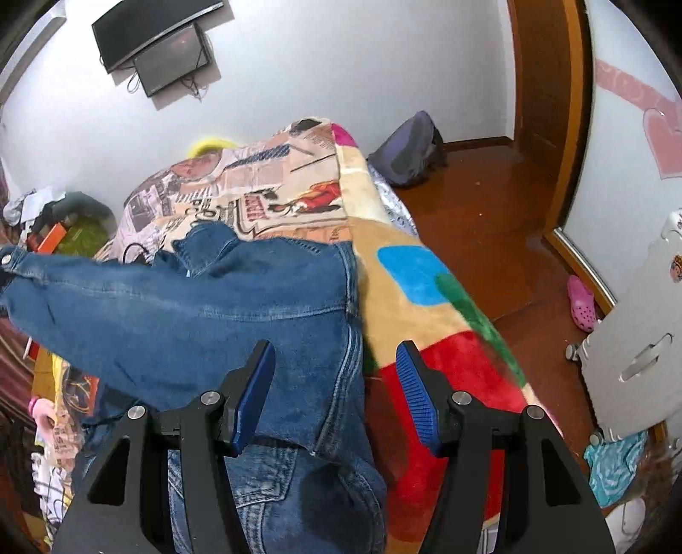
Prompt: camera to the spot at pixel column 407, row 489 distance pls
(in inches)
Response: 5.4 in

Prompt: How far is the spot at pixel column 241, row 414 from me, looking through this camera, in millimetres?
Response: 68 mm

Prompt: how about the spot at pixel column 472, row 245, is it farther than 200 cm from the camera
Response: no

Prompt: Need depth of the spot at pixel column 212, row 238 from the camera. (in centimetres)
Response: 35.3 cm

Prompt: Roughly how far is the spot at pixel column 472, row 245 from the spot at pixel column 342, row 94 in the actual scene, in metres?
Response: 1.084 m

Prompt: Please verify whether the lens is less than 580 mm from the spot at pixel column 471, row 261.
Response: no

